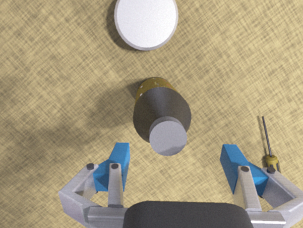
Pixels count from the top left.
What depth would a depth sensor at the camera report for the spot at pixel (55, 215)? Use cm. ~39.8 centimeters.
Please verify whether the lens is less than 17 centimeters from the spot at pixel (281, 52). No.
Is the distance from the camera to the bottle at (158, 107) greater than the distance to the can at (146, 20)? No.
